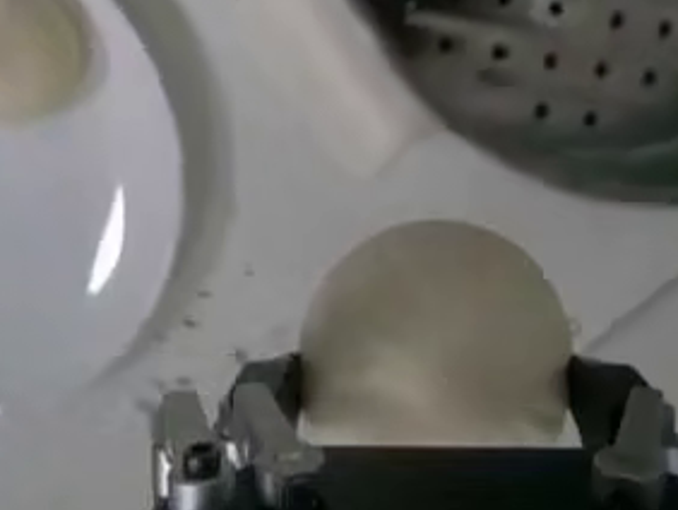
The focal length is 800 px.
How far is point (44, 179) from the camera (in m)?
0.458
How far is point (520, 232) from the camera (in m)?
0.535
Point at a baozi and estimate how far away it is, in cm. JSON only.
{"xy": [436, 333], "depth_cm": 21.7}
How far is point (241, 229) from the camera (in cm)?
49.5
